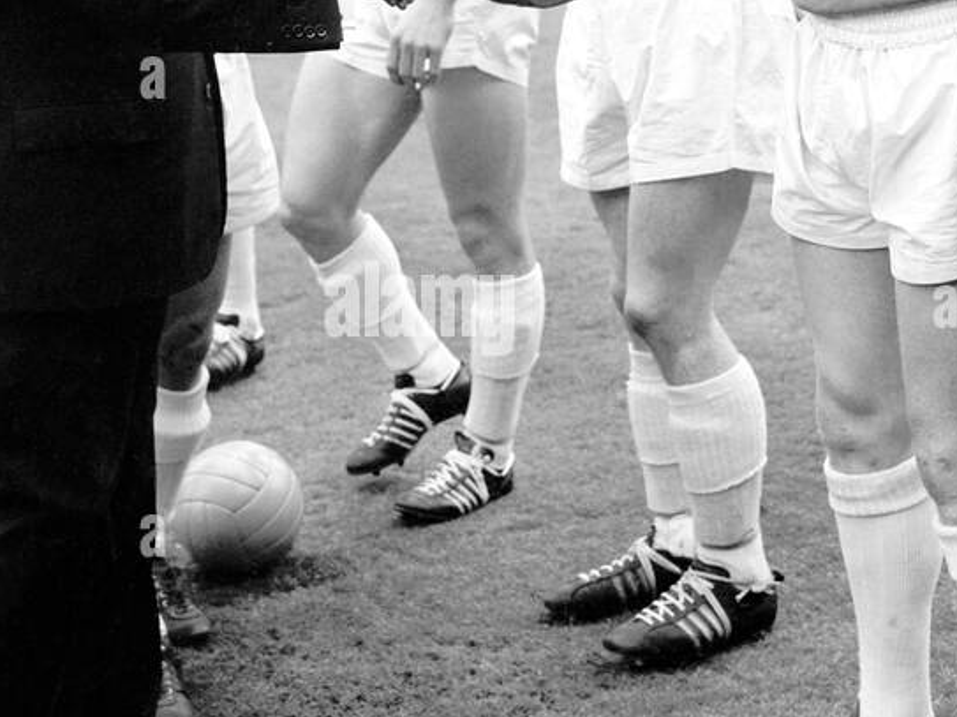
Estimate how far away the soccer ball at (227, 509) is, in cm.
564.8
